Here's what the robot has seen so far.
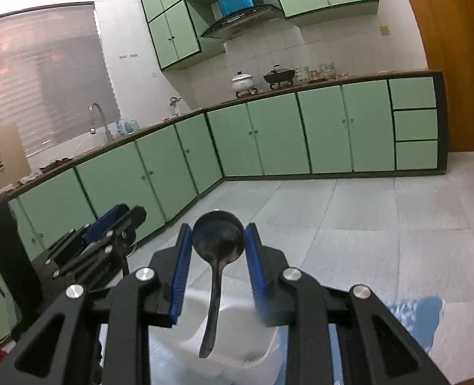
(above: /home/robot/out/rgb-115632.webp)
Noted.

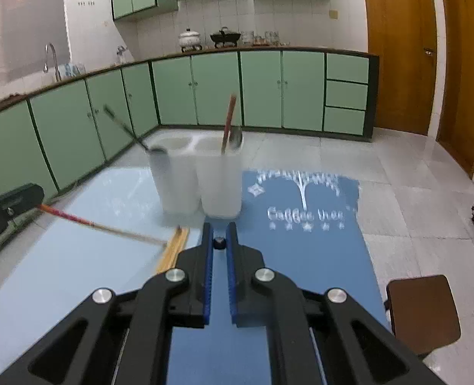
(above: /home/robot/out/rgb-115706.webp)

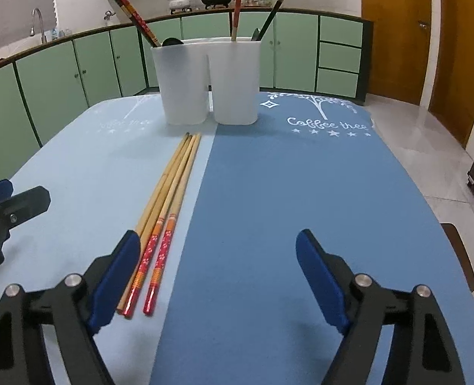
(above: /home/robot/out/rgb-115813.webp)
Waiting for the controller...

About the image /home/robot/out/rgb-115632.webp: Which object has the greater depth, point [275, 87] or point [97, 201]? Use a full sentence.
Of point [275, 87] and point [97, 201], the one farther from the camera is point [275, 87].
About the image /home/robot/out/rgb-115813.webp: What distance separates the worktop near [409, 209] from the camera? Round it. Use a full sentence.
From where the picture was taken, the worktop near [409, 209] is about 8 inches away.
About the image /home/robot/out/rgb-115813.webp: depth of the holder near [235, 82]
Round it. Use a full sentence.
The holder near [235, 82] has a depth from the camera of 11 inches.
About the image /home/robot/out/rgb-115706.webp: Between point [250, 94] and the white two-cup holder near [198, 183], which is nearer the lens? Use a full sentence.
The white two-cup holder near [198, 183] and point [250, 94] differ in depth, and the closer of them is the white two-cup holder near [198, 183].
